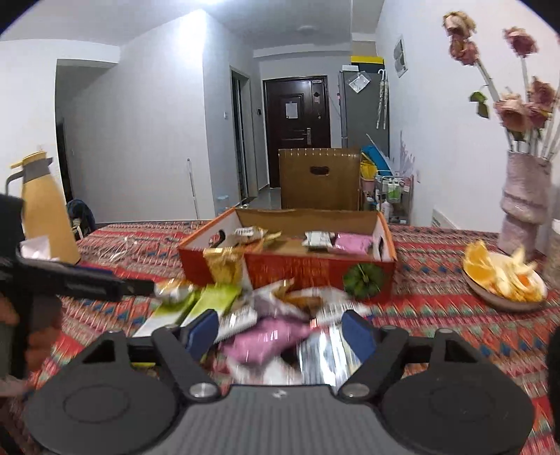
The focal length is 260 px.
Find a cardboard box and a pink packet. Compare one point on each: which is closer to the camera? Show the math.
Cardboard box: pixel (315, 177), depth ≈ 116.4 cm
Pink packet: pixel (263, 342), depth ≈ 24.5 cm
Depths: 24.5 < 116.4
Closer to the camera: pink packet
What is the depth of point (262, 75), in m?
3.905
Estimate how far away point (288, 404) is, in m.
0.051
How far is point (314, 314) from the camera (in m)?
0.283
